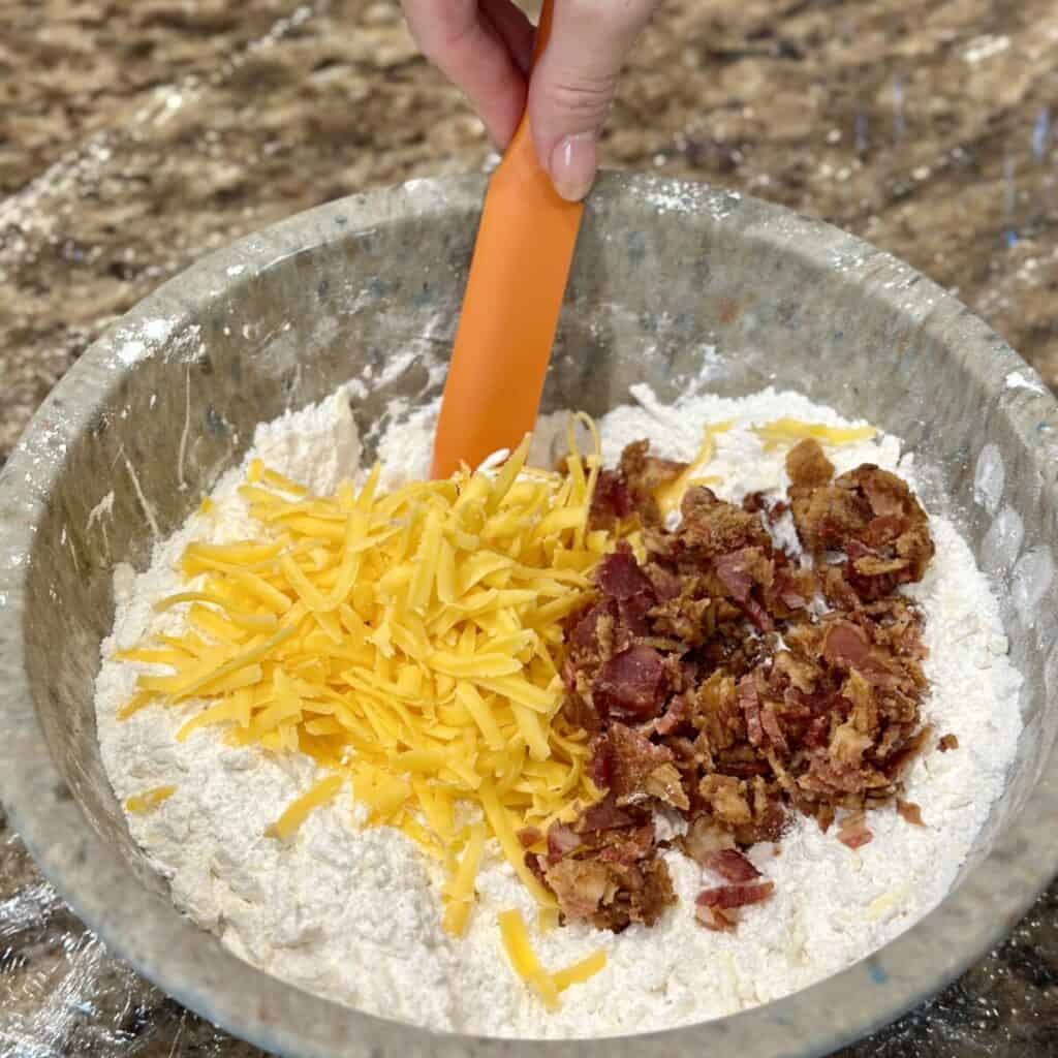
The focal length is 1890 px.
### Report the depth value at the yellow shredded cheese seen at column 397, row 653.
0.526 m

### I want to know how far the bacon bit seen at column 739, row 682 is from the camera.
0.532 m

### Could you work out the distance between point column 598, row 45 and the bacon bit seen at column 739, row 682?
0.180 m

